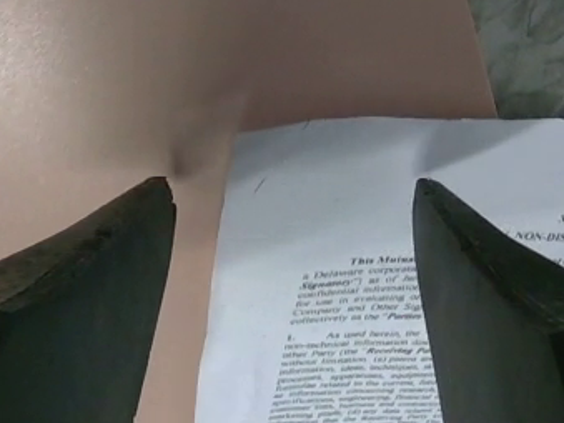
Measured at the fingertips, my distance to the folder at x=102, y=52 is 5.2 centimetres.
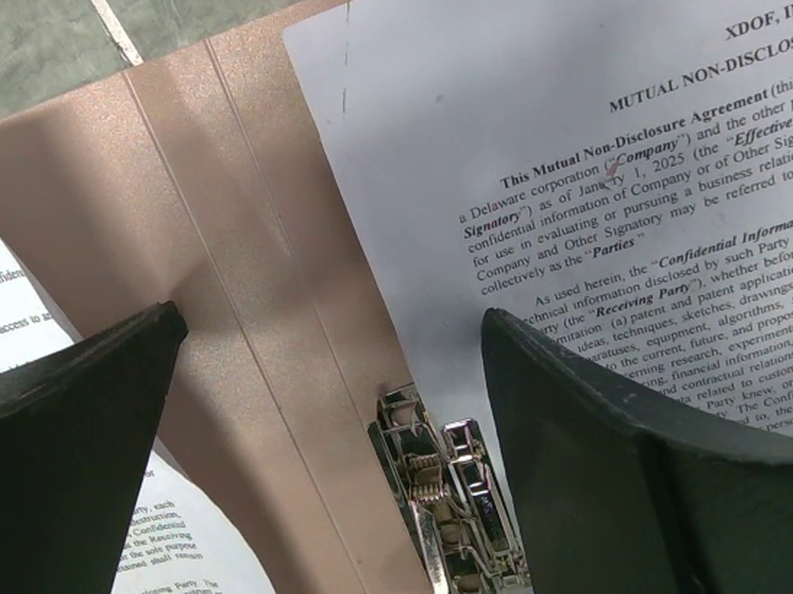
Measured at the fingertips, my distance to the files at x=511, y=103 is 7.0 centimetres.
